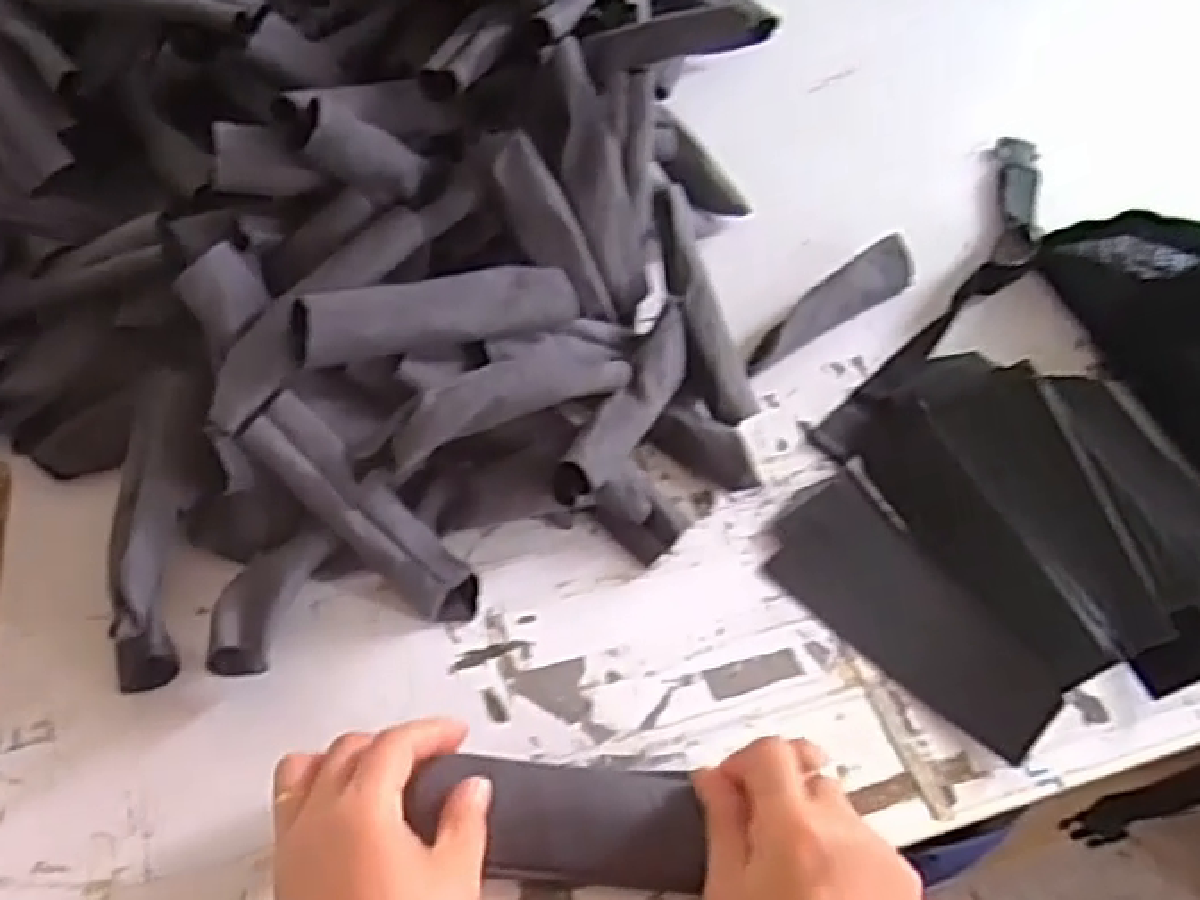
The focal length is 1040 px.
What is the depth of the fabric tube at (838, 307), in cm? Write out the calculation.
Edge pixels: (747, 362), (913, 262)
Actual size ≈ 12.0 cm
Apparent size = √((913 - 747)² + (362 - 262)²) = 194 px
Distance from the camera = focal length × actual size / apparent size = 1040 × 12.0 / 194 = 64.3 cm
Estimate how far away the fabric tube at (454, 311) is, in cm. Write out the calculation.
Edge pixels: (296, 331), (572, 286)
Actual size ≈ 14.1 cm
Apparent size = √((572 - 296)² + (331 - 286)²) = 280 px
Distance from the camera = focal length × actual size / apparent size = 1040 × 14.1 / 280 = 52.4 cm
